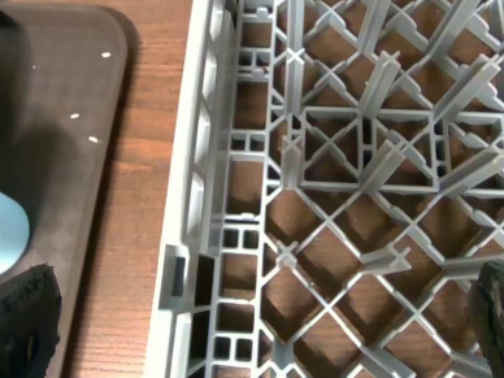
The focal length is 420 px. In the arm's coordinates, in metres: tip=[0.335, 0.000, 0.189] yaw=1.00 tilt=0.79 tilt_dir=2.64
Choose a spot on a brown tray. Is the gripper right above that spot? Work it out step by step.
Brown tray: at (56, 75)
Spot straight below the gripper: (278, 303)
Offset right in the image ~ -0.178 m
Offset up in the image ~ 0.170 m
Image right, in the arm's axes = (cos(yaw), sin(yaw)) = (cos(1.00), sin(1.00)) = (0.540, 0.841)
Image up, in the arm's axes = (-sin(yaw), cos(yaw)) = (-0.841, 0.540)
Move = offset right * image right + offset up * image up = -0.178 * (0.540, 0.841) + 0.170 * (-0.841, 0.540) = (-0.239, -0.058) m
Target = tip + move = (0.335, 0.000) + (-0.239, -0.058) = (0.096, -0.058) m
Distance to move = sqrt((-0.239)**2 + (-0.058)**2) = 0.246 m
Lined up (within 0.02 m)? 0.246 >= 0.02, so no
